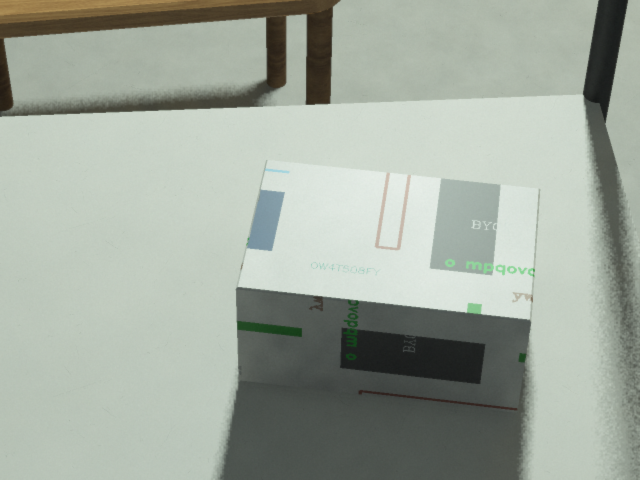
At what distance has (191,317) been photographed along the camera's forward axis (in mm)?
749

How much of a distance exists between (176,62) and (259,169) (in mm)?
1598

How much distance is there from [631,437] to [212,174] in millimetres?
241

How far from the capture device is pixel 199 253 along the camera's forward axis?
2.546 feet

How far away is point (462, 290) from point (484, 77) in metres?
1.722

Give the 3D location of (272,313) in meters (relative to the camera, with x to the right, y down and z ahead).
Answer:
(-0.019, 0.030, 0.689)

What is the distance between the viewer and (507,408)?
71.2 centimetres

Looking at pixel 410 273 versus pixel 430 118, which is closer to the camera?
pixel 410 273

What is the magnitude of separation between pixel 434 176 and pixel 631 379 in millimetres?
149

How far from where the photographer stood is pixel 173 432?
0.704 meters

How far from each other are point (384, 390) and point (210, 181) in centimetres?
15.5

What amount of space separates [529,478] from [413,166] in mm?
190

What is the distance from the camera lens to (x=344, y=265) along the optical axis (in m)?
0.690

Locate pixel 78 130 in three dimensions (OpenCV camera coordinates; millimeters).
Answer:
(-120, -54, 833)

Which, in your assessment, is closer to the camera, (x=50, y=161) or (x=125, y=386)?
(x=125, y=386)

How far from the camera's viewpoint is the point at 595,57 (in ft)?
2.738

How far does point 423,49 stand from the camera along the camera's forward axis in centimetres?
241.7

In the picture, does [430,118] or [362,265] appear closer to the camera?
[362,265]

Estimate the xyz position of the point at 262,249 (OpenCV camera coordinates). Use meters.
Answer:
(-0.024, 0.004, 0.696)

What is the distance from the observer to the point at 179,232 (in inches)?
30.91

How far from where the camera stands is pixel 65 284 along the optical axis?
761 mm
